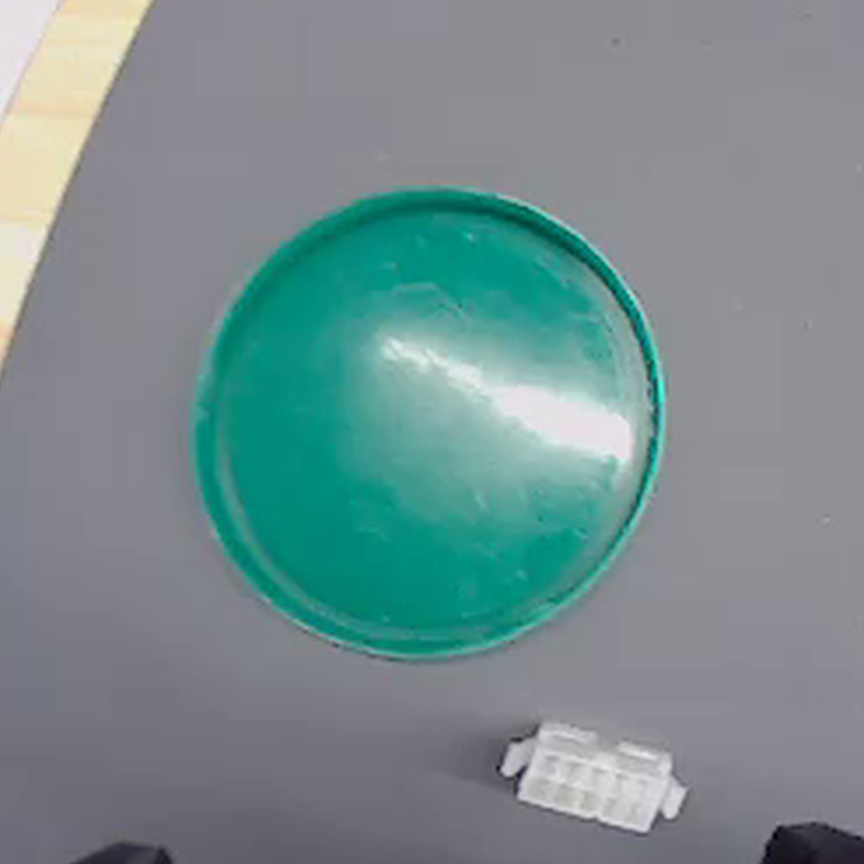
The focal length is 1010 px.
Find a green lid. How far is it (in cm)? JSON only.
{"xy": [425, 421], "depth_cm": 18.1}
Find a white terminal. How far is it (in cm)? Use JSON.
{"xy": [592, 781], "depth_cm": 14.3}
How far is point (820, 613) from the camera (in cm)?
16.2
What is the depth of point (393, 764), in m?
0.168
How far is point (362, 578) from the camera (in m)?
0.175
